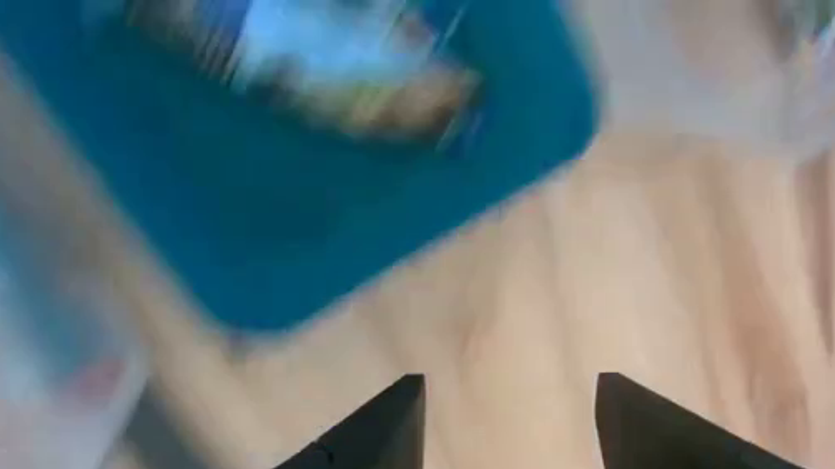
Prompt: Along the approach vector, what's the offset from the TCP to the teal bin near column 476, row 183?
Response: ~8.0 cm

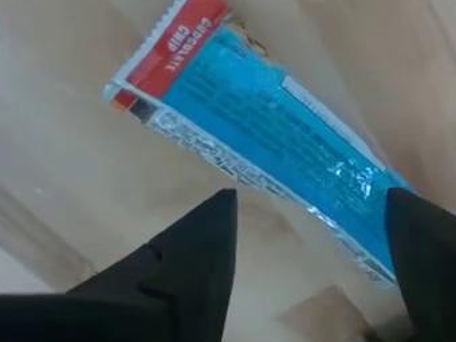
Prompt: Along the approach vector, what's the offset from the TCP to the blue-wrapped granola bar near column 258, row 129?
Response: ~2.6 cm

